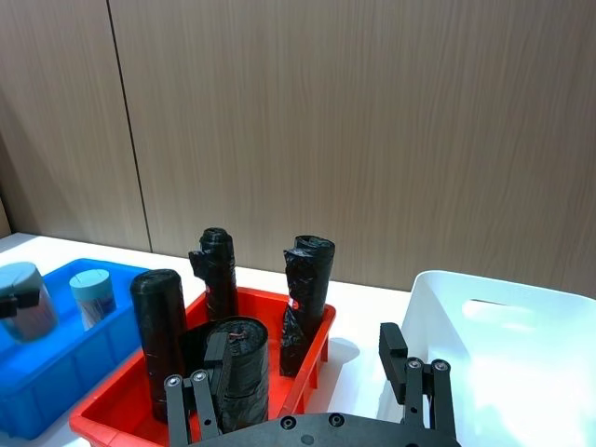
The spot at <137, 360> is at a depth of 365 millimeters.
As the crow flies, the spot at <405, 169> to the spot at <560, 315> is 267 millimeters.
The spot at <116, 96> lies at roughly 650 millimeters from the camera.
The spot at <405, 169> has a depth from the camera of 548 millimeters.
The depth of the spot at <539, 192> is 503 millimeters.
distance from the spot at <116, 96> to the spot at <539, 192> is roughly 698 millimeters
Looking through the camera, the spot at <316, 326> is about 421 millimeters away.
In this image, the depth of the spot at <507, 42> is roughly 454 millimeters.
